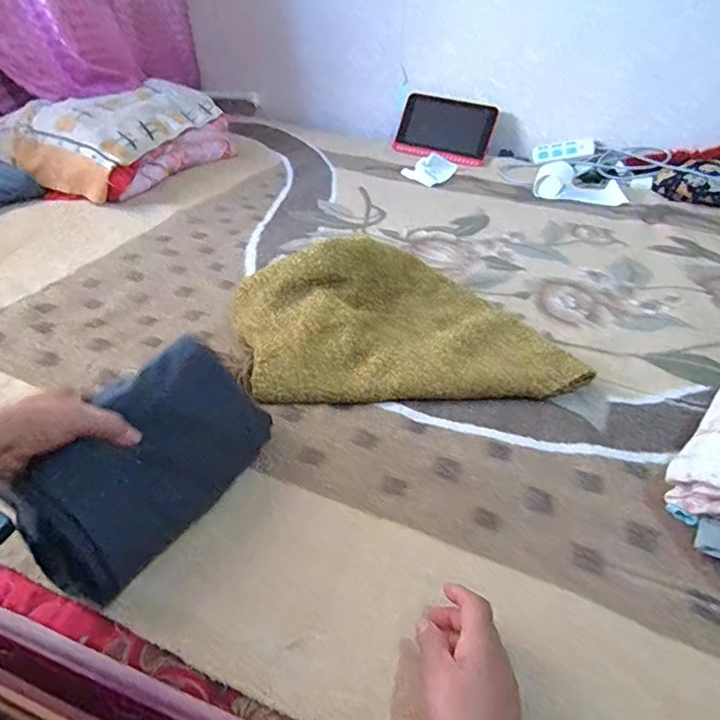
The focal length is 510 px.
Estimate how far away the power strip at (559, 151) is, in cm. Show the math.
Edge pixels: (531, 156), (595, 146)
True size ≈ 20.7 cm
Size in the image = √((595 − 531)² + (156 − 146)²) = 65 px
Depth = focal length × true size / size in the image = 510 × 20.7 / 65 = 162.4 cm
